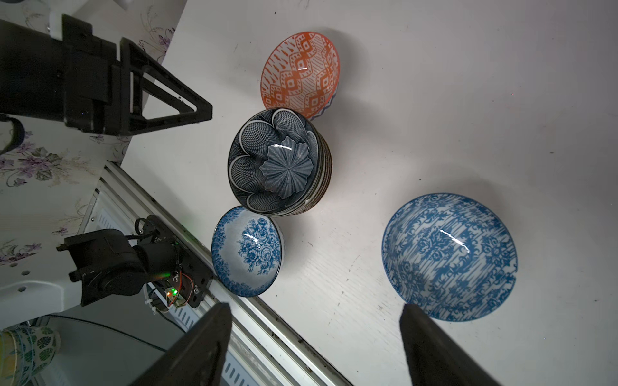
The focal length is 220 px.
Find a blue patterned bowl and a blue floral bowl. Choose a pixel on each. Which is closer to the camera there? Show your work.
Blue patterned bowl: pixel (449, 257), depth ≈ 25.1 cm
Blue floral bowl: pixel (247, 250), depth ≈ 34.9 cm
Comparison: 25.1 < 34.9
Answer: blue patterned bowl
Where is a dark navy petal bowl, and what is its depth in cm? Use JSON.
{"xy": [277, 164], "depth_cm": 28.3}
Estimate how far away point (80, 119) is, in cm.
14.2
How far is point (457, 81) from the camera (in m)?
0.273
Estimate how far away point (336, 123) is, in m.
0.325
